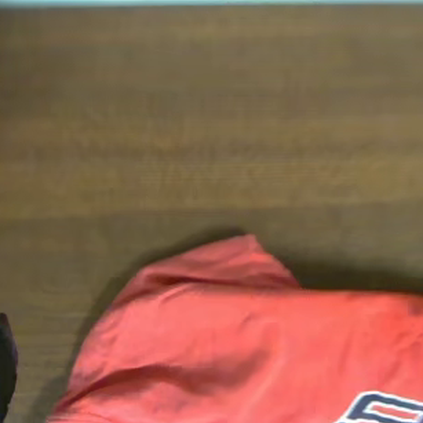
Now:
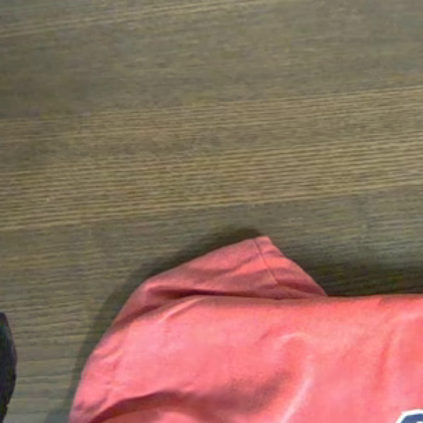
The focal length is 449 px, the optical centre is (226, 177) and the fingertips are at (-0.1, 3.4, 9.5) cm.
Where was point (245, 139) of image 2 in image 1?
[239, 150]
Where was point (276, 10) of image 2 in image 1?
[274, 38]
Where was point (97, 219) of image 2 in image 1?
[103, 212]
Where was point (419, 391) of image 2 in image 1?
[376, 375]
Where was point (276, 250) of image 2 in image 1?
[260, 247]
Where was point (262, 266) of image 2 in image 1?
[248, 260]
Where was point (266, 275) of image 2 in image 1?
[251, 267]
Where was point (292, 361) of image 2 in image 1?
[269, 343]
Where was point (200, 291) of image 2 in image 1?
[192, 278]
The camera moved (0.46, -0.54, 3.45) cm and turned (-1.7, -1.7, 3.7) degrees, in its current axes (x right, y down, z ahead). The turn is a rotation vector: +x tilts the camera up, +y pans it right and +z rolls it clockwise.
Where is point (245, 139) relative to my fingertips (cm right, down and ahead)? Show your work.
Match in image 1: (239, 150)
Lens distortion: small
With the camera's turn undone = (239, 150) rotated by (1.7, 1.7, -3.7) degrees = (250, 135)
Disparity in x = 250 - 245 = 5 px, too small to triangulate
Depth by eye ≈ 26.0 cm
Right of the camera = (x - centre x) × depth / focal length = (245 - 226) × 26.0 / 449 = 1.1 cm
Down from the camera = (y - centre y) × depth / focal length = (139 - 177) × 26.0 / 449 = -2.2 cm
Offset = (right, down, depth) - fingertips = (1.1, -2.2, 26.0) - (-0.1, 3.4, 9.5) = (1.2, -5.6, 16.5) cm
Would closing now pinch that exact spot? no
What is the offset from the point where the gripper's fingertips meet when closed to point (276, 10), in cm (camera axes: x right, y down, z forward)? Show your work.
Match in image 1: (274, 38)
Lens distortion: small
With the camera's turn undone = (274, 38) rotated by (1.7, 1.7, -3.7) degrees = (278, 19)
Disparity in y = 19 - 10 = 9 px, too small to triangulate
Depth by eye ≈ 27.8 cm
Right of the camera = (x - centre x) × depth / focal length = (276 - 226) × 27.8 / 449 = 3.1 cm
Down from the camera = (y - centre y) × depth / focal length = (10 - 177) × 27.8 / 449 = -10.3 cm
Offset = (right, down, depth) - fingertips = (3.1, -10.3, 27.8) - (-0.1, 3.4, 9.5) = (3.2, -13.7, 18.3) cm
Would closing now pinch that exact spot? no
